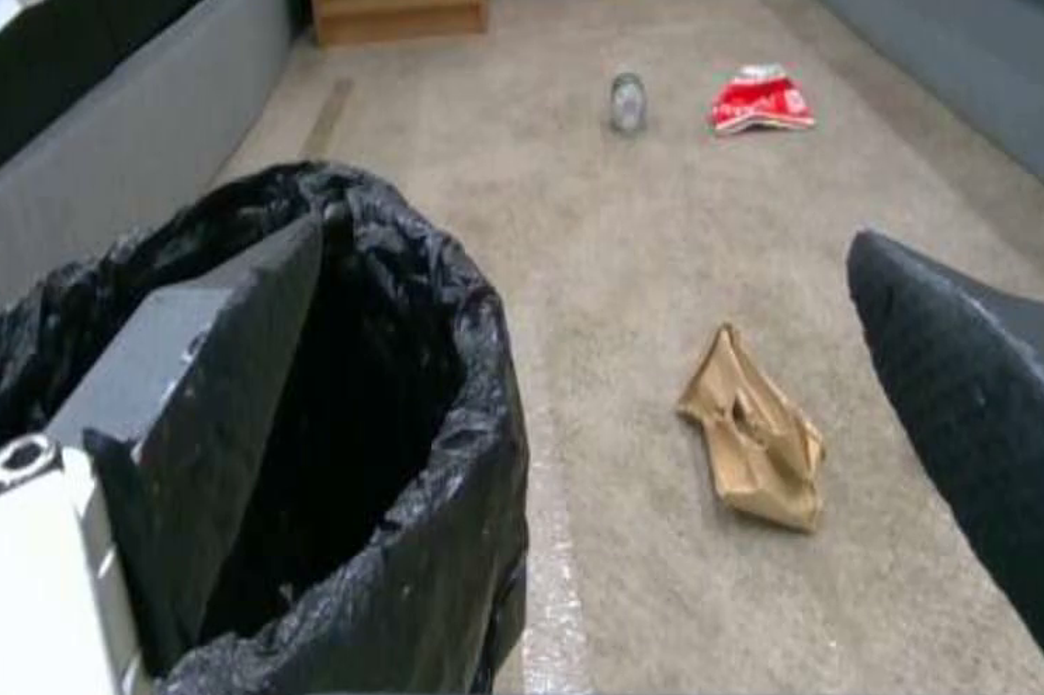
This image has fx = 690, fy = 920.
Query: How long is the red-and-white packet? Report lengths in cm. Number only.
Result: 15.4
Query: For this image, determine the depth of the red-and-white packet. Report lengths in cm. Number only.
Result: 116.5
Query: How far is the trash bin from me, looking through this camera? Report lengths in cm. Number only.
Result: 20.2
